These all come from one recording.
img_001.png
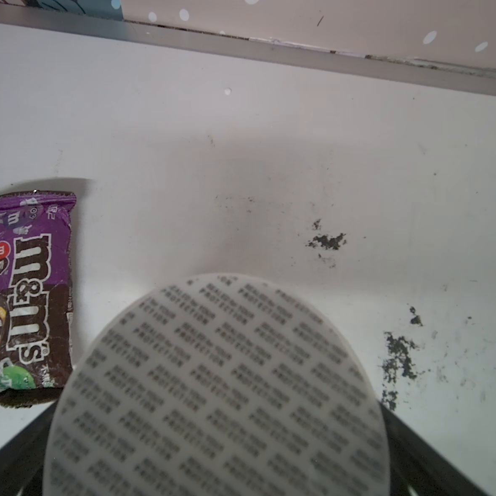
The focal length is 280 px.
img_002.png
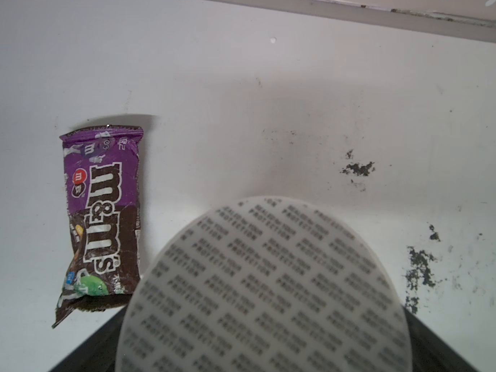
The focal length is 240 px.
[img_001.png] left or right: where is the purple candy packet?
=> Left.
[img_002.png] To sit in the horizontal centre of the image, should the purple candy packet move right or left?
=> Right.
